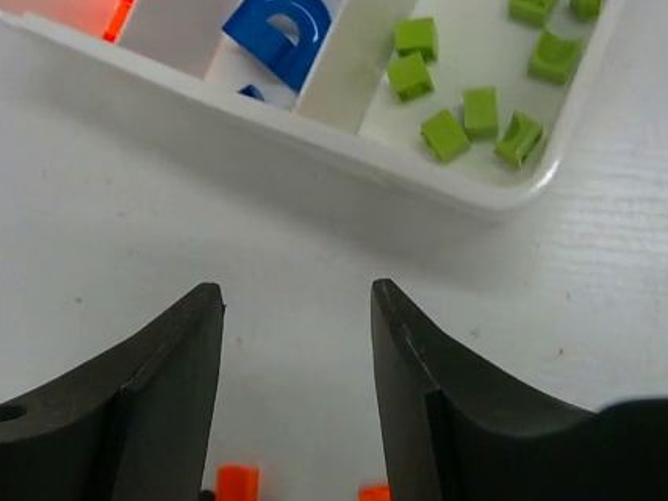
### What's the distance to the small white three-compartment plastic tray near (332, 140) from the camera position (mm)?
179

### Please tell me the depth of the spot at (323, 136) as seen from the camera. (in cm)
18.0

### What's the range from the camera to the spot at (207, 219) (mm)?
296

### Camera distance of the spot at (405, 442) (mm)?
85

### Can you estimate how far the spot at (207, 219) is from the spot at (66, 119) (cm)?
10.9

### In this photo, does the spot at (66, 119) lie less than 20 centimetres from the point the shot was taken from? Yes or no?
no

